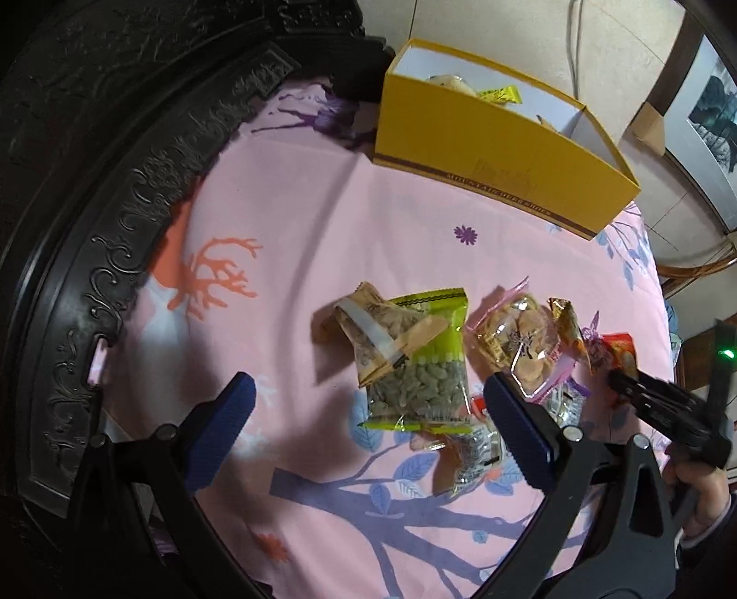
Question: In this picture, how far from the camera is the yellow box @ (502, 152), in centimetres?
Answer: It's roughly 24.8 centimetres from the lens.

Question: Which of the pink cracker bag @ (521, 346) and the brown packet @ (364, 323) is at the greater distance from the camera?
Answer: The pink cracker bag lies farther out.

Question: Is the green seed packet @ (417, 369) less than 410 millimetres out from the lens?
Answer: Yep.

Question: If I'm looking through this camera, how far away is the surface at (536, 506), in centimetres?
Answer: 16.7 centimetres.

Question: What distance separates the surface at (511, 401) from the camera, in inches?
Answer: It's roughly 3.4 inches from the lens.

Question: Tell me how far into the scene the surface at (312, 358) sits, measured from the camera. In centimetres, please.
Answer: Estimated at 21.4 centimetres.

